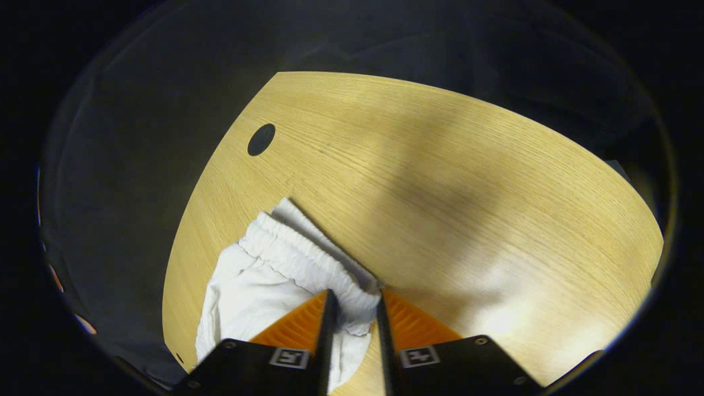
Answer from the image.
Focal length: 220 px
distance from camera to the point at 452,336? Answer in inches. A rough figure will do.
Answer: 3
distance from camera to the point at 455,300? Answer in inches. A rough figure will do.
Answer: 5
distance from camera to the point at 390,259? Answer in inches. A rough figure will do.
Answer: 6
